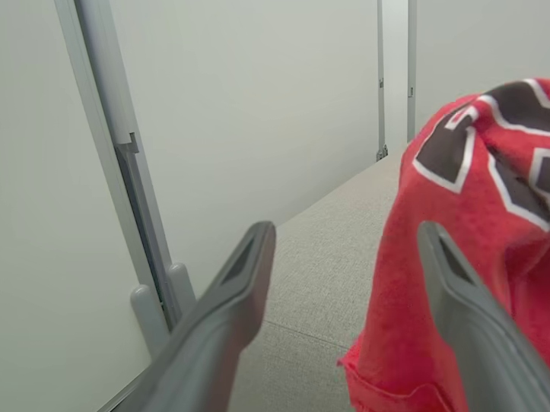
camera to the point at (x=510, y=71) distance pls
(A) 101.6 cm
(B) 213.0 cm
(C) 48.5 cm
(A)
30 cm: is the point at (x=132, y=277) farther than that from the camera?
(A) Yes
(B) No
(A)
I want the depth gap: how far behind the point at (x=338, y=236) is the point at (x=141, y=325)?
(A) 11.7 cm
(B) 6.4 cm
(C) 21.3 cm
(C)
